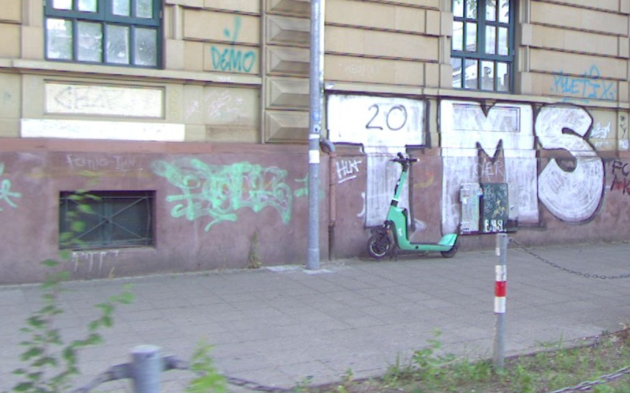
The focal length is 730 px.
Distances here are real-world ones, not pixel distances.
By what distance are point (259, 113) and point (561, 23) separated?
15.8ft

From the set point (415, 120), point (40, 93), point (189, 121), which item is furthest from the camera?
point (415, 120)

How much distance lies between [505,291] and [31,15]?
199 inches

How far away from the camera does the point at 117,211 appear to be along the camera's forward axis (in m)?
7.53

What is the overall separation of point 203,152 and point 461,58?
3.78 m

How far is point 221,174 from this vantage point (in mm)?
7744

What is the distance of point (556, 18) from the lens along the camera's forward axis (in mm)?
9993

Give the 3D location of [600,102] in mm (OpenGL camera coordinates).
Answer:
(4252, 1338, -10439)

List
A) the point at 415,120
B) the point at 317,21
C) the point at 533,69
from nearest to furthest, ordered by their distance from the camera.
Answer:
the point at 317,21 < the point at 415,120 < the point at 533,69

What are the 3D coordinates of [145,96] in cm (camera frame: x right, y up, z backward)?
(-171, 98, -754)

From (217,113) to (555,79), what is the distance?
4.97 meters

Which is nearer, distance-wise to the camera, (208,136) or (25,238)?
(25,238)

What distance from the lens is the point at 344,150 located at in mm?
8479

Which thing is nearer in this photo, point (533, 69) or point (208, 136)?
point (208, 136)

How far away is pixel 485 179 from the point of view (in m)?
9.35

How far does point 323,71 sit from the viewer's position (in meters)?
8.39

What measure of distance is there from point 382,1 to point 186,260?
3787 mm

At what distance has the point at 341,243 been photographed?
28.0ft

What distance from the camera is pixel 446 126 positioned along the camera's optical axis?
30.0 ft

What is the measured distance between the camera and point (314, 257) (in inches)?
322

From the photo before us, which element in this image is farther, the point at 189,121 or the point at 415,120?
the point at 415,120

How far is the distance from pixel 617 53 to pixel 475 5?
2709 millimetres

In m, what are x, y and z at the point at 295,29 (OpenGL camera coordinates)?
(-0.21, 1.78, -8.01)
